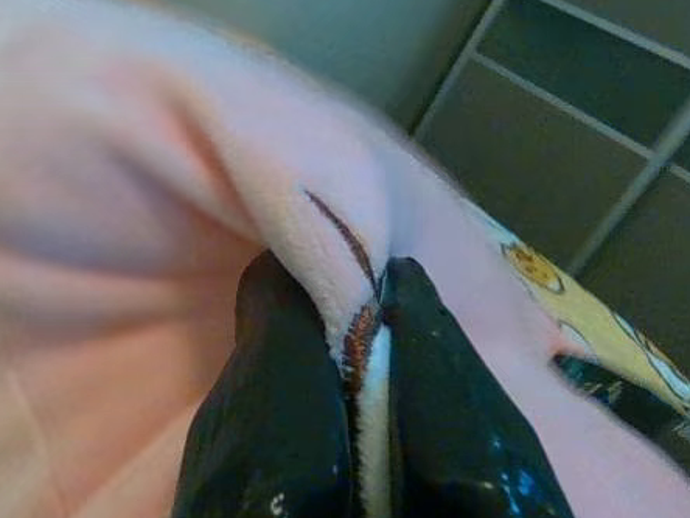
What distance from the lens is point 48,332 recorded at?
11.0cm

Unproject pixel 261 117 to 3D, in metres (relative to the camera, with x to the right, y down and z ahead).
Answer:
(-0.013, -0.021, 0.094)

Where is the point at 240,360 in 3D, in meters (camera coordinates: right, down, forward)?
(-0.012, 0.011, 0.070)

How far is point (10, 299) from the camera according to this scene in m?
0.111

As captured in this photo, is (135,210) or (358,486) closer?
(358,486)

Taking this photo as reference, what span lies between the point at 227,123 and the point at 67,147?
0.110 ft

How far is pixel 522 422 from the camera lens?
69 mm

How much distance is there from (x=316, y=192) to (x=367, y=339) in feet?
0.069

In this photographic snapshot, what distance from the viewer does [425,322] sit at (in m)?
0.074

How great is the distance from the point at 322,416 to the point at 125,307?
0.055 metres

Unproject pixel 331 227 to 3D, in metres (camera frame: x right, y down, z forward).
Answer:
(-0.002, -0.004, 0.079)

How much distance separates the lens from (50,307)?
0.357ft

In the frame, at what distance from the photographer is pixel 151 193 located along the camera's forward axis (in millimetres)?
100

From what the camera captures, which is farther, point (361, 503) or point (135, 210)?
point (135, 210)

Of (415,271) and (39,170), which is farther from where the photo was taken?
(39,170)

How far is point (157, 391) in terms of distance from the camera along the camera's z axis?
10.2 centimetres

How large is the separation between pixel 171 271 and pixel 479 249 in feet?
0.241

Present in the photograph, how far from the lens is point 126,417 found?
10.2cm

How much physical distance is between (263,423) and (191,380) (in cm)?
4.1

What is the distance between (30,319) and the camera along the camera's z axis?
0.110 meters
